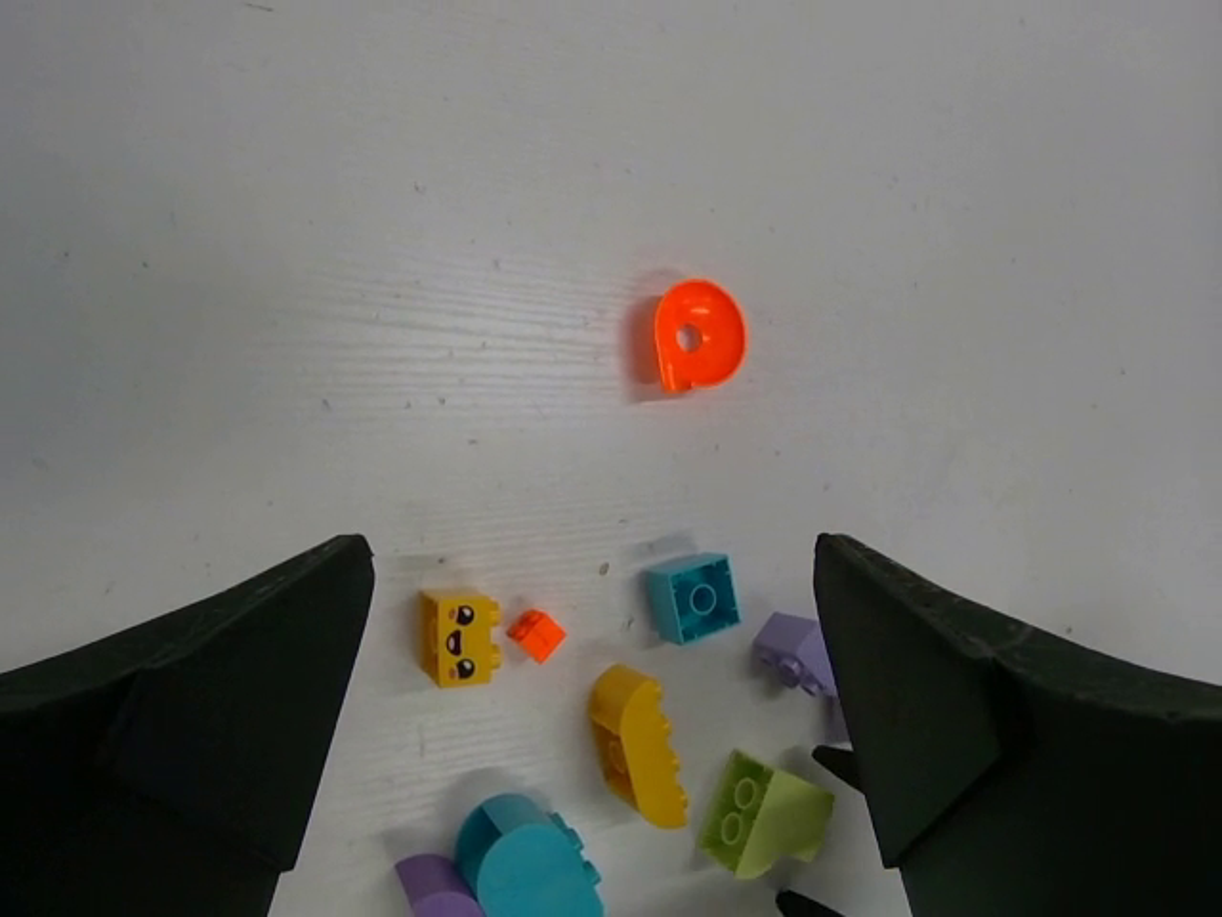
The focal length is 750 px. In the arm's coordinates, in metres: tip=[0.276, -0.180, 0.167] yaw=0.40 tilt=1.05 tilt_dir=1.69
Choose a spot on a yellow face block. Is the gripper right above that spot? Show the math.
Yellow face block: at (461, 637)
Where the gripper would land: (426, 544)
Offset right in the picture ≈ 0.007 m
Offset up in the picture ≈ -0.032 m
Picture right, in the arm's axes = (cos(yaw), sin(yaw)) = (cos(0.40), sin(0.40)) = (0.921, 0.389)
Picture up, in the arm's axes = (-sin(yaw), cos(yaw)) = (-0.389, 0.921)
Move = offset right × picture right + offset up × picture up = 0.007 × (0.921, 0.389) + (-0.032) × (-0.389, 0.921) = (0.019, -0.027) m
Goal = tip + move = (0.276, -0.180) + (0.019, -0.027) = (0.295, -0.207) m
Length of the move = √(0.019² + (-0.027)²) = 0.033 m
Lined up (within 0.02 m)? 0.033 ≥ 0.02, so no
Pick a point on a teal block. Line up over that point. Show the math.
Teal block: at (692, 595)
Where the gripper would land: (426, 544)
Offset right in the picture ≈ 0.113 m
Offset up in the picture ≈ -0.023 m
Picture right, in the arm's axes = (cos(yaw), sin(yaw)) = (cos(0.40), sin(0.40)) = (0.921, 0.389)
Picture up, in the arm's axes = (-sin(yaw), cos(yaw)) = (-0.389, 0.921)
Move = offset right × picture right + offset up × picture up = 0.113 × (0.921, 0.389) + (-0.023) × (-0.389, 0.921) = (0.113, 0.023) m
Goal = tip + move = (0.276, -0.180) + (0.113, 0.023) = (0.389, -0.157) m
Length of the move = √(0.113² + 0.023²) = 0.115 m
Lined up before moving (within 0.02 m)? 0.115 ≥ 0.02, so no
